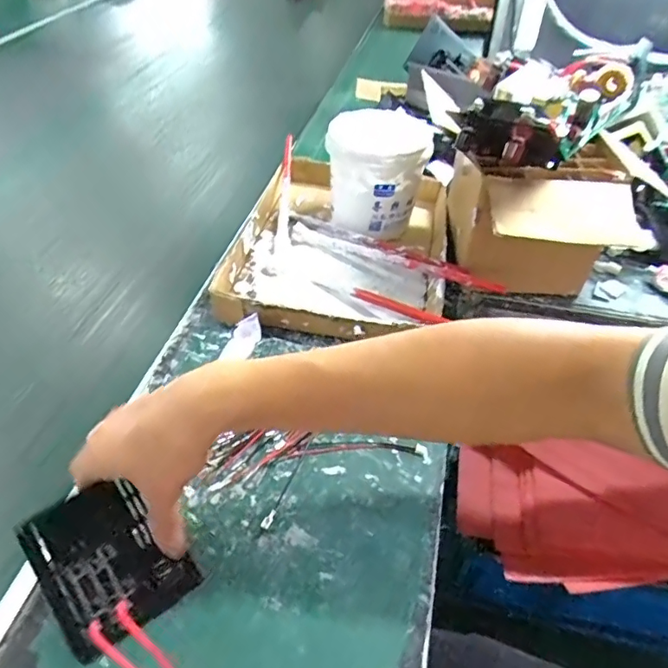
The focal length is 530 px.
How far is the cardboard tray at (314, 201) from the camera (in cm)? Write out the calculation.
Edges: (209, 285), (444, 285)
Real size: about 29.2 cm
Size in the image = 444 - 209 = 235 px
Depth = focal length * real size / size in the image = 530 * 29.2 / 235 = 65.9 cm
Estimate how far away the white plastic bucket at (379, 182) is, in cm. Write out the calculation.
Edges: (379, 109), (379, 239)
Real size: about 16.5 cm
Size in the image = 239 - 109 = 130 px
Depth = focal length * real size / size in the image = 530 * 16.5 / 130 = 67.3 cm
